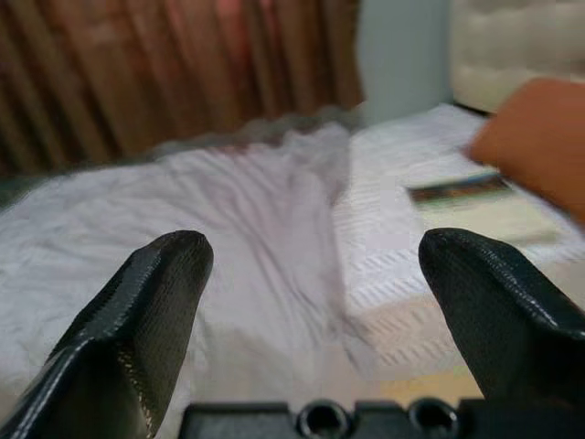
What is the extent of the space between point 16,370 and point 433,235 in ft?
2.406

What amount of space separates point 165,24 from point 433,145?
0.944 metres

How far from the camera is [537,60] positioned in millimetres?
890

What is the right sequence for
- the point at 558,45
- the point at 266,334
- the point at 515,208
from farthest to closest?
the point at 558,45 → the point at 515,208 → the point at 266,334

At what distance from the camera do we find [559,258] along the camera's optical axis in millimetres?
580

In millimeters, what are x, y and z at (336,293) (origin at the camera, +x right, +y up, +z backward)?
(69, -121, -587)

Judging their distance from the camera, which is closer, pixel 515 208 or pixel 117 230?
pixel 515 208

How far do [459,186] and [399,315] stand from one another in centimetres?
36.7

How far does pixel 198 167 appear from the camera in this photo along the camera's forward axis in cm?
128.7

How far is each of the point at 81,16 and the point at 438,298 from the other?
4.693 feet

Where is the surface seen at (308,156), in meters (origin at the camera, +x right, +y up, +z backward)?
(0.047, 0.180, -1.125)

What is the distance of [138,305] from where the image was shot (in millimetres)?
65

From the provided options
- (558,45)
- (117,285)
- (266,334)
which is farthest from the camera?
(558,45)

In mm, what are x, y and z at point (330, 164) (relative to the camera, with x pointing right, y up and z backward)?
(105, 147, -1047)

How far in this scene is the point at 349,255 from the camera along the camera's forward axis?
67.7 centimetres

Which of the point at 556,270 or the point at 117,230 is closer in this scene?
the point at 556,270

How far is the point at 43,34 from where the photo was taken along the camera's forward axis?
46.15 inches

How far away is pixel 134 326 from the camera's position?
0.062 m

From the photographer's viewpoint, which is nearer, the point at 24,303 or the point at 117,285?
the point at 117,285

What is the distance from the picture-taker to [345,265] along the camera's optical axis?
0.657m

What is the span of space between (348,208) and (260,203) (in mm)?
213

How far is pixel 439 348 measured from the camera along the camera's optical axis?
617 millimetres

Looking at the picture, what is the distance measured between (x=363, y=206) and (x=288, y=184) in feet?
0.713
